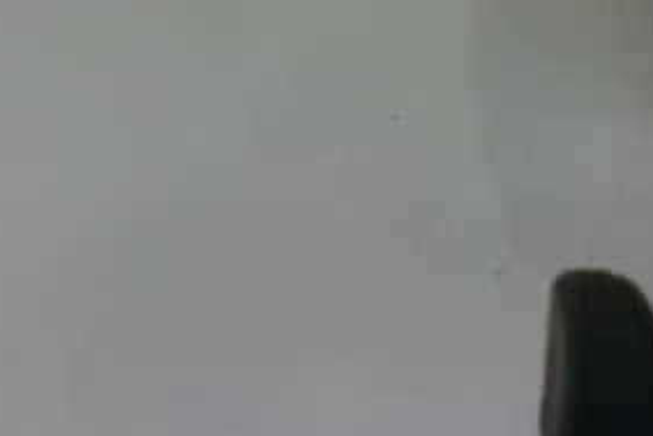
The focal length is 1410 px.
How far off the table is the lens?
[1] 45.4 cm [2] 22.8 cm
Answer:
[1]
